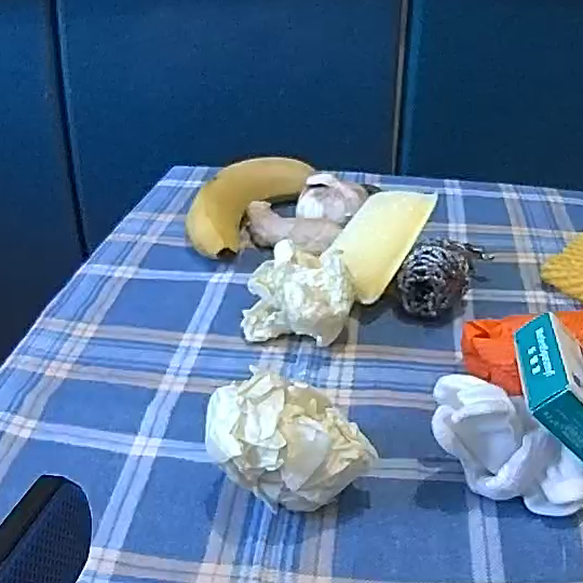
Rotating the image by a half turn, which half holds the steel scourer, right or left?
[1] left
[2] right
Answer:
1
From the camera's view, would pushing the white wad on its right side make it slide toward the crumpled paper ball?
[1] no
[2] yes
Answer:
2
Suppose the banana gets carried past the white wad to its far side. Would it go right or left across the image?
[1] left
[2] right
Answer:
2
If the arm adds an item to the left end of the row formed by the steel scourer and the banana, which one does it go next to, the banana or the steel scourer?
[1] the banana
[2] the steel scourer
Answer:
1
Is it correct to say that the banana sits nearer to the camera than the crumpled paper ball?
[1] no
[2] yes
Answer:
1
